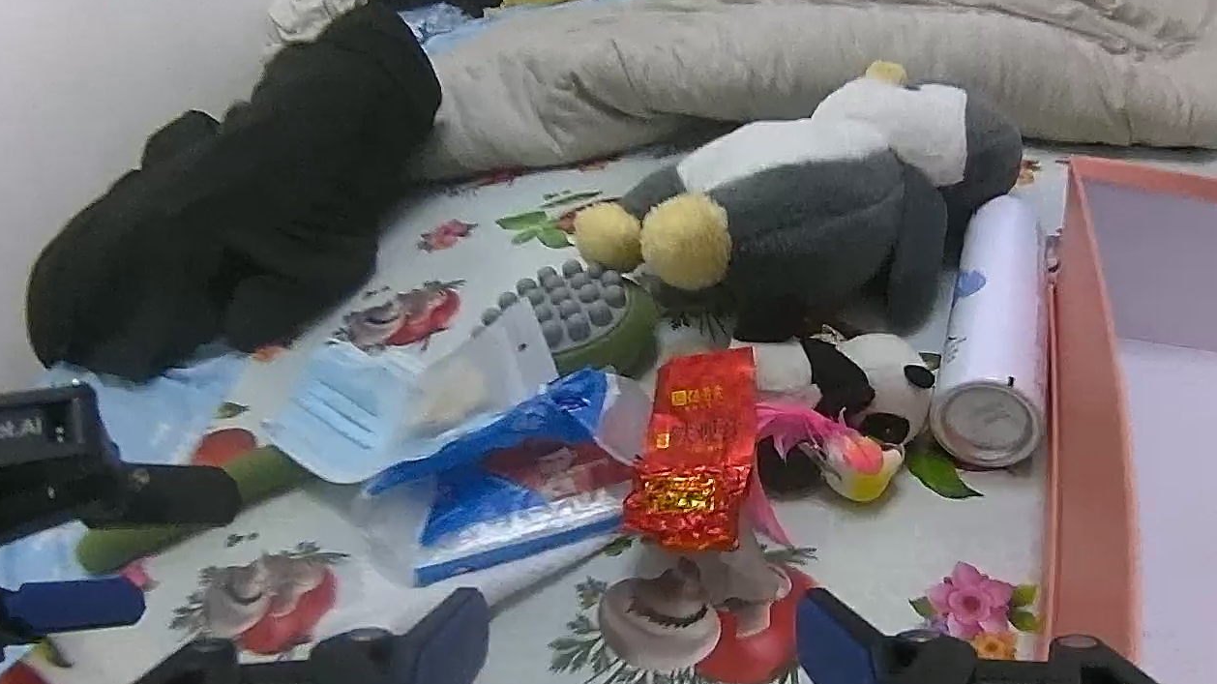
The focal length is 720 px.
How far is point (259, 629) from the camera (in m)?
0.35
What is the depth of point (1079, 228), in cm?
29.3
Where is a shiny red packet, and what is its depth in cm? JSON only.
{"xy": [697, 462], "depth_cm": 32.3}
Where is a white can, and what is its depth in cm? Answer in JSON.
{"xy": [987, 405], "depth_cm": 31.5}
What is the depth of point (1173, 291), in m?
0.34
